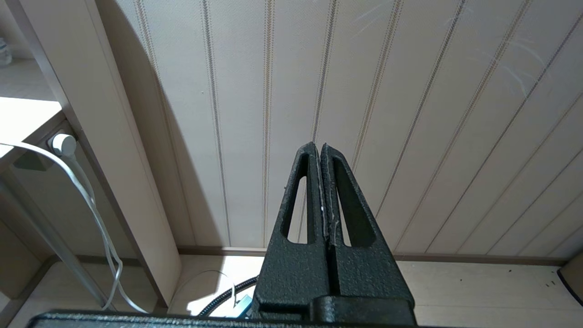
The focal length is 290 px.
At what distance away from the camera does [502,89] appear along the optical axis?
0.597 m

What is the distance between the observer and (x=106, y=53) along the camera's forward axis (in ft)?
1.882

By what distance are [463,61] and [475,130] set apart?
17.5 cm

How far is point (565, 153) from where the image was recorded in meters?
0.674

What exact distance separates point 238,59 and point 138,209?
1.431 feet

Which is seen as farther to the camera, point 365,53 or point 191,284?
point 191,284

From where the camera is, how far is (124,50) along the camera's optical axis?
0.625 m

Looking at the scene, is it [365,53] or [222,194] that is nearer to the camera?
[365,53]

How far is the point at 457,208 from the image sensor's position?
0.837 meters

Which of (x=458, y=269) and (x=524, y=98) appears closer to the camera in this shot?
(x=524, y=98)

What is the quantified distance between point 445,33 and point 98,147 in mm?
668

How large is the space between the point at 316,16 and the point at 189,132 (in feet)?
1.375

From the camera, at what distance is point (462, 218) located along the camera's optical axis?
2.825 feet

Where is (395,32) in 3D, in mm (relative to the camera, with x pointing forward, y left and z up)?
(549, -191, 244)

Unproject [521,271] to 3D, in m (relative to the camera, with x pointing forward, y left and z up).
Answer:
(0.942, -0.734, -0.343)

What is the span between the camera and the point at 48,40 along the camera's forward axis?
0.418 metres

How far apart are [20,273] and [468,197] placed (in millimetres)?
1383

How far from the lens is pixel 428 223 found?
2.935ft

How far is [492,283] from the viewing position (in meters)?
0.924

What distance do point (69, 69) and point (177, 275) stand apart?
0.799 meters

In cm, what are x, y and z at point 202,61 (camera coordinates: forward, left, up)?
(62.4, 18.9, 21.6)
